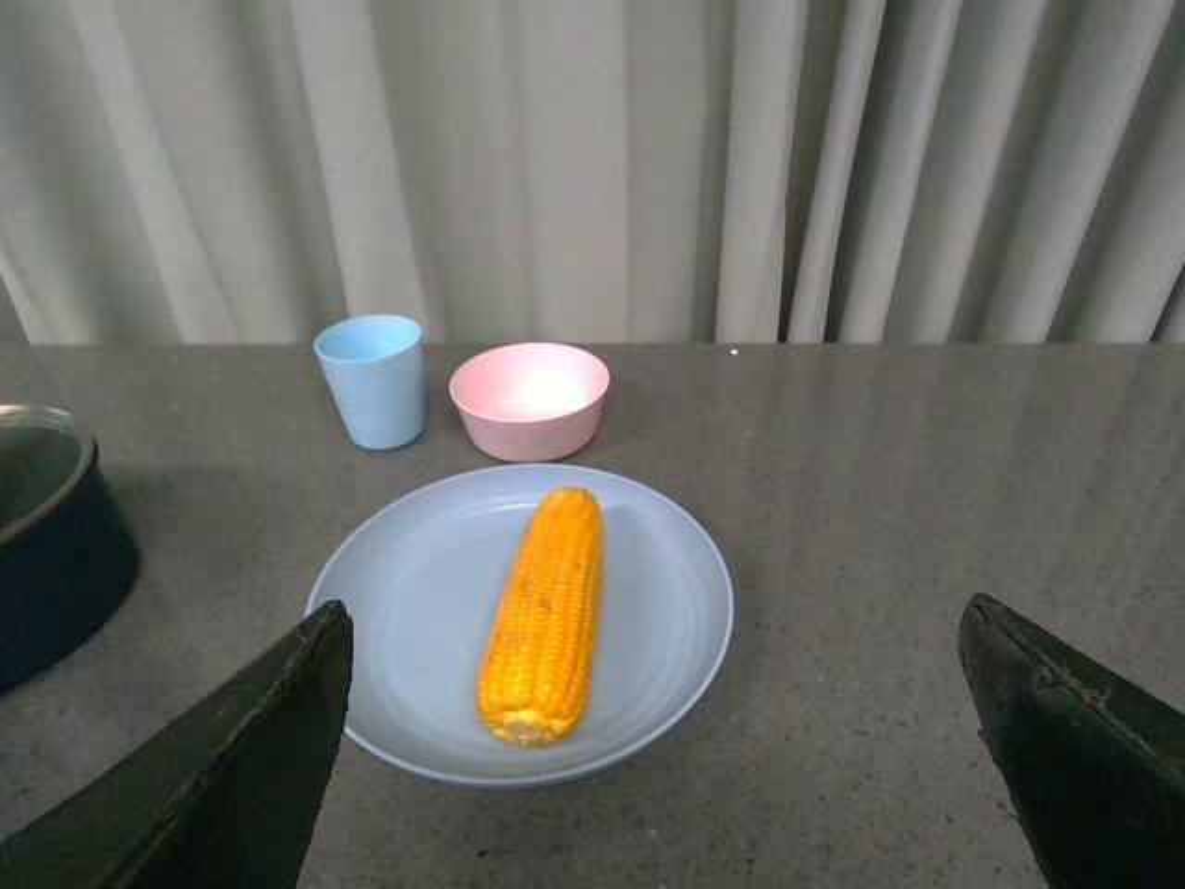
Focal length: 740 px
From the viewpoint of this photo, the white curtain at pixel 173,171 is 0.629 m away.
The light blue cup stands 0.081 m high.
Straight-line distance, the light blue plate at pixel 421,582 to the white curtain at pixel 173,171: 0.455 m.
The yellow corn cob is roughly 0.049 m across.
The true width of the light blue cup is 0.067 m.
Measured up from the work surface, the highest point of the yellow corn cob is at 0.049 m.
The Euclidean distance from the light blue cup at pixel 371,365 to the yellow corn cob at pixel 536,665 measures 0.275 m.
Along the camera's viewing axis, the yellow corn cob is 0.333 m out.
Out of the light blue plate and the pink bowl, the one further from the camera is the pink bowl.
